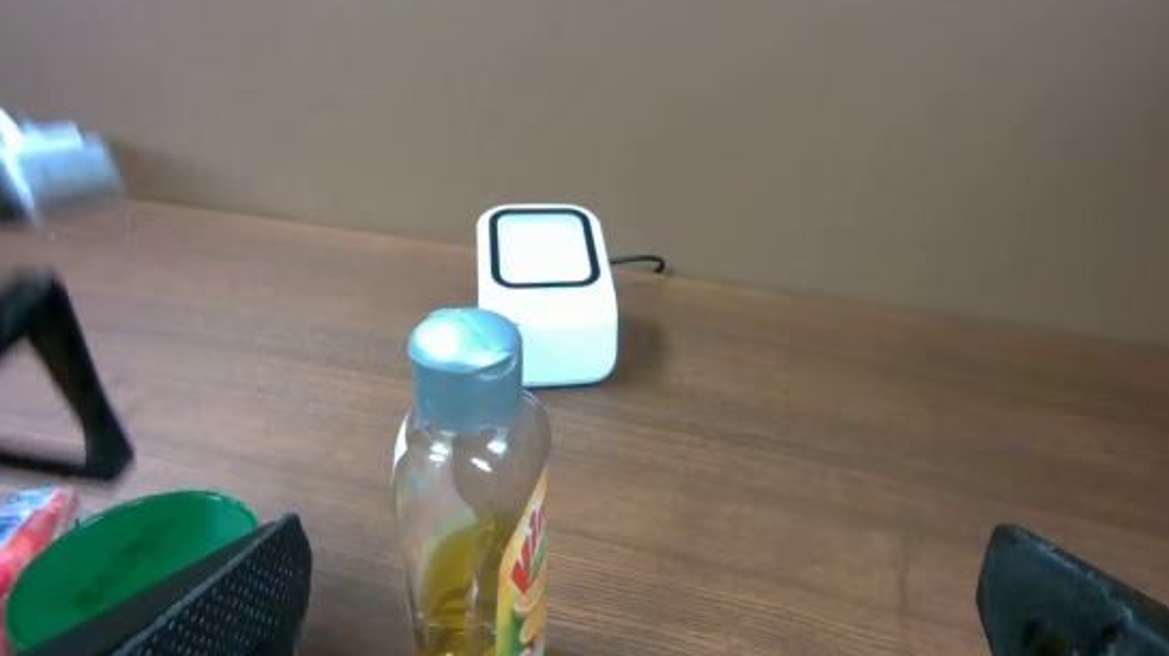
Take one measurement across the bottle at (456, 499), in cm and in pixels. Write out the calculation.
Physical size: about 4.3 cm
Edge pixels: (395, 501), (543, 498)
Apparent size = sqrt((543 - 395)^2 + (501 - 498)^2) = 148 px
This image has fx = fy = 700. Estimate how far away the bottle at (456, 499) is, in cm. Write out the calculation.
Depth = focal length * physical size / apparent size = 700 * 4.3 / 148 = 20.3 cm
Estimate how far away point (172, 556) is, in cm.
21.6
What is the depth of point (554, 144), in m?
0.619
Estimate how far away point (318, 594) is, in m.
0.303
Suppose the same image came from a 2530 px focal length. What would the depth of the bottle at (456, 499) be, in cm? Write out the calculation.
Depth = focal length * physical size / apparent size = 2530 * 4.3 / 148 = 73.5 cm
